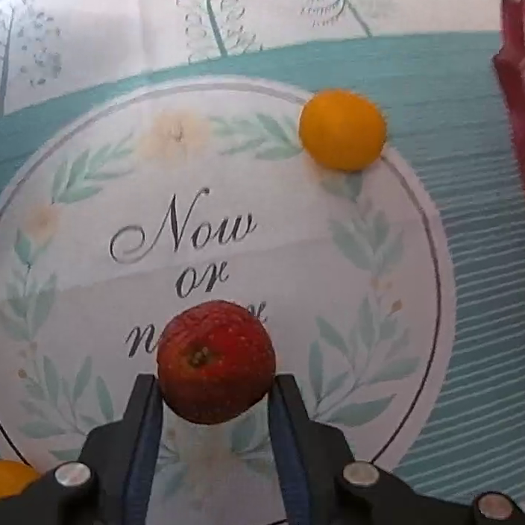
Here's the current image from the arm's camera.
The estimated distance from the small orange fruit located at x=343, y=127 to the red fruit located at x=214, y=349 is 0.099 m.
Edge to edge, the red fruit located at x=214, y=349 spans 0.030 m.
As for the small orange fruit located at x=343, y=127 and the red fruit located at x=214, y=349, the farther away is the small orange fruit.
